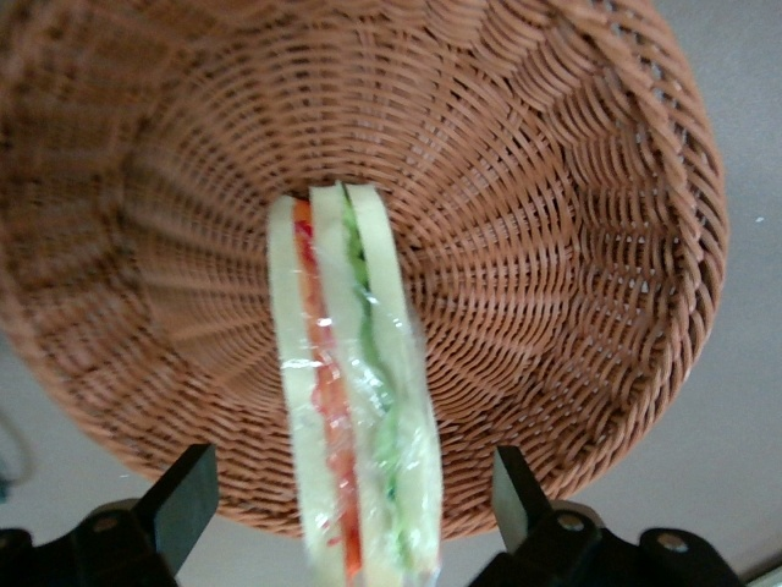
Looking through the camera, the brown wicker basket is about 196 millimetres away.
